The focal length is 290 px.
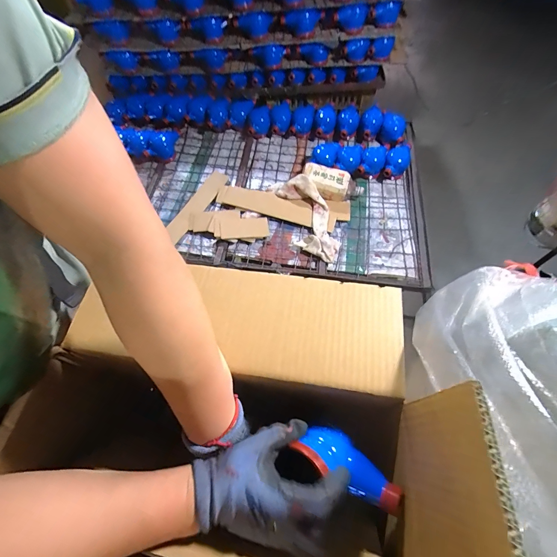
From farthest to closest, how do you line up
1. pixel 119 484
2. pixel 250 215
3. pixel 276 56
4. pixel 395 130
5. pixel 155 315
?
pixel 276 56
pixel 395 130
pixel 250 215
pixel 119 484
pixel 155 315

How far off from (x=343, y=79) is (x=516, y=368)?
1.434 metres

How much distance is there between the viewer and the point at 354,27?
114.5 centimetres

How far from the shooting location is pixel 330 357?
0.330 m

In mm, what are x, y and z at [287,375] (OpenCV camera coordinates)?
(10, 106, 320)

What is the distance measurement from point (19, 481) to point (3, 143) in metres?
0.270

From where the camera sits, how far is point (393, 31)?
1.235 metres

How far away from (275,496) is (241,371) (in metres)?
0.118

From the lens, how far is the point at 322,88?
133.2cm

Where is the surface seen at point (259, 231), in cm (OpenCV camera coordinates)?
(-6.0, -14.8, 92.3)

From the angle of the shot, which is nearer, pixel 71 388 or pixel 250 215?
pixel 71 388

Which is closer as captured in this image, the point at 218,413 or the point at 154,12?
the point at 218,413

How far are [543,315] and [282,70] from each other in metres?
1.398

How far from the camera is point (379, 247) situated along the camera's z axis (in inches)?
36.37

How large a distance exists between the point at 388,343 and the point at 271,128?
3.548 ft

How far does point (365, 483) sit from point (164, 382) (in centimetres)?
23.0

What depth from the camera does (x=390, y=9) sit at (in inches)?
43.21

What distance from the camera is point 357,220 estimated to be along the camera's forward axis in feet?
3.260

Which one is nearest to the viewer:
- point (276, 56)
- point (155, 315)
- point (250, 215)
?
point (155, 315)

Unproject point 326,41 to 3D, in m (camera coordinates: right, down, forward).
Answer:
(0.191, -0.940, 1.156)

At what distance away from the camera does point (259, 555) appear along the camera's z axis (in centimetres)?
27.9

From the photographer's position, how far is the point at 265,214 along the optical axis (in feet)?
3.151

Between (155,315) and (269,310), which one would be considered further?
(269,310)
